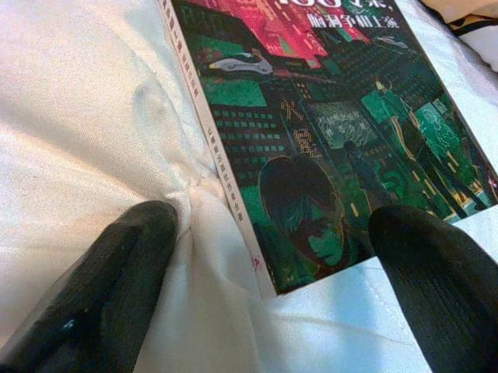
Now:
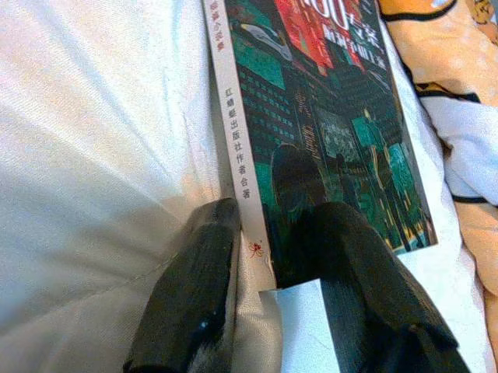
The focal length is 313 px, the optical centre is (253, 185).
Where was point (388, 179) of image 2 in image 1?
[421, 146]
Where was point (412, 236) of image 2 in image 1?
[466, 200]
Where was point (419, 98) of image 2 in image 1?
[458, 37]
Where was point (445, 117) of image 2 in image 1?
[496, 47]
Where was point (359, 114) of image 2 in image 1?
[370, 89]
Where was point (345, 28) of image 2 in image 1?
[337, 5]
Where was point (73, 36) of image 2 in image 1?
[70, 124]
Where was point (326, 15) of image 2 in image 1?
[310, 3]
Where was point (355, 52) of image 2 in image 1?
[354, 25]
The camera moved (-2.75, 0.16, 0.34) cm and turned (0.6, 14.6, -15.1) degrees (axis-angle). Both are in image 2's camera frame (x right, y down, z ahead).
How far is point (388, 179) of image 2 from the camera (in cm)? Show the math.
In image 1: (421, 146)
Lens distortion: small
With the camera's turn undone = (421, 146) rotated by (-0.6, -14.6, 15.1) degrees = (333, 184)
Parallax in x = 333 - 388 = -55 px
Pixels from centre = 333 - 253 = 80 px
Depth = (focal length * move right - pixels from centre * move ahead) / parallax = (313 * (-2.75) - 80 * 0.34) / (-55) = (-860.75 - 27.2) / (-55) = -887.95 / (-55) = 16.1 cm
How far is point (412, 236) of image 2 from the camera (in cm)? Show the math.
In image 1: (466, 200)
Lens distortion: small
With the camera's turn undone = (466, 200) rotated by (-0.6, -14.6, 15.1) degrees = (356, 240)
Parallax in x = 356 - 412 = -56 px
Pixels from centre = 356 - 253 = 103 px
Depth = (focal length * move right - pixels from centre * move ahead) / parallax = (313 * (-2.75) - 103 * 0.34) / (-56) = (-860.75 - 35.02) / (-56) = -895.77 / (-56) = 16.0 cm
